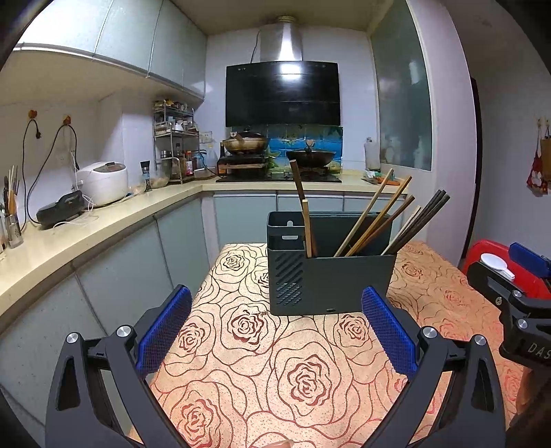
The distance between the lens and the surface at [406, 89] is 86.7 cm.
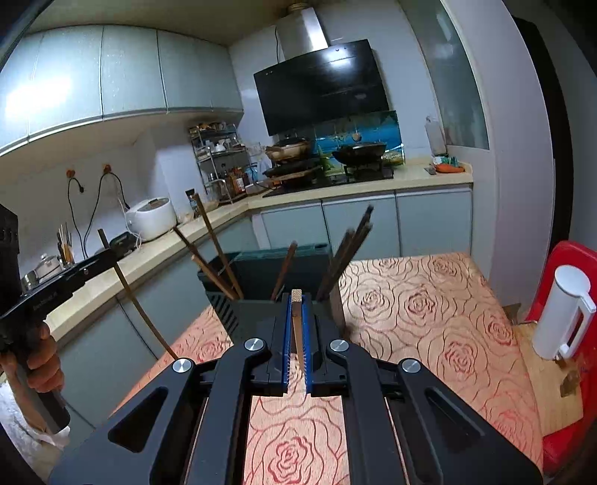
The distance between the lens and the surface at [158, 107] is 91.0 cm.
